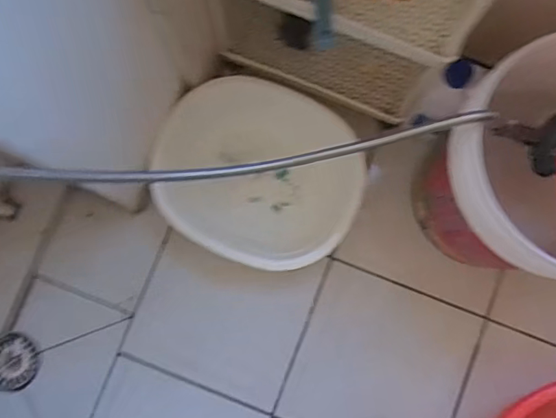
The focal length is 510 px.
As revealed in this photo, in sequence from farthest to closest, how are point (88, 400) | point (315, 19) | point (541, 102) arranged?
point (88, 400)
point (541, 102)
point (315, 19)

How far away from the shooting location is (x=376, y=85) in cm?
94.9

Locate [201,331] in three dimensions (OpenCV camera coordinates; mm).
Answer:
(-144, 231, 964)

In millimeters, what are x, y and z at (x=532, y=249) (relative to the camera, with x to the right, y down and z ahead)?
(294, 47, 591)

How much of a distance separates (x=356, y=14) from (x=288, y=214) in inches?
15.92

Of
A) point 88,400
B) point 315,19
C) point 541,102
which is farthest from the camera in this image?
point 88,400

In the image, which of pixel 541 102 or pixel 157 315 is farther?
pixel 157 315

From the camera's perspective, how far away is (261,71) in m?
0.943

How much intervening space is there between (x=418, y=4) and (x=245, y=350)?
65.8 centimetres

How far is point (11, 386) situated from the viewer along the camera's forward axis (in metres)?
0.938

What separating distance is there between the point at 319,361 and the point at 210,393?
212mm

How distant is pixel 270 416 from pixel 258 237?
12.93 inches

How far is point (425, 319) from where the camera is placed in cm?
97.0

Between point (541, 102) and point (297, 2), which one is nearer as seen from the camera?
point (297, 2)

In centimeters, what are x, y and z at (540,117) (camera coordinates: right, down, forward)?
(39.7, -13.8, 77.6)

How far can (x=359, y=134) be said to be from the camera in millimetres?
994

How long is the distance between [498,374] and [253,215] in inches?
20.84

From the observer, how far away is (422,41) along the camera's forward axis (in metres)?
0.686

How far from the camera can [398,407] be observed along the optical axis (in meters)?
0.955

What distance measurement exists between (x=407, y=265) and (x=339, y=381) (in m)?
0.297

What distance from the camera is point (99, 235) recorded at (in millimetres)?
968

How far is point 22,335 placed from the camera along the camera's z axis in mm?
955
